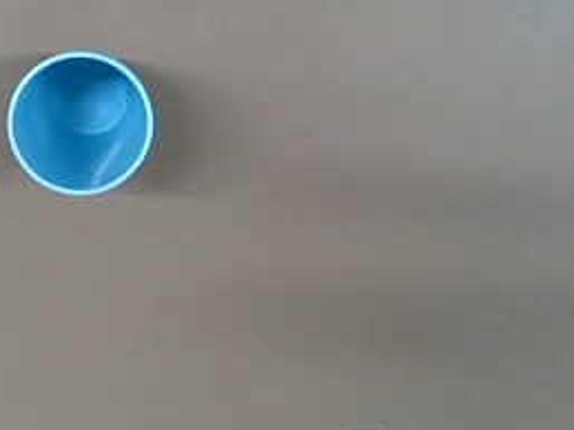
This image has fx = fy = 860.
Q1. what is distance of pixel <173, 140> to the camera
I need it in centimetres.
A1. About 56.1 cm.

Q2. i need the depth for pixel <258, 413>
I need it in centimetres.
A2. About 62.4 cm.

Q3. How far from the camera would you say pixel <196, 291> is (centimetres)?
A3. About 59.2 cm.

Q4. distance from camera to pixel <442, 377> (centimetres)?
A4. About 63.8 cm.

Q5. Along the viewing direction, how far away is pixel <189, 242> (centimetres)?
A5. About 58.2 cm.

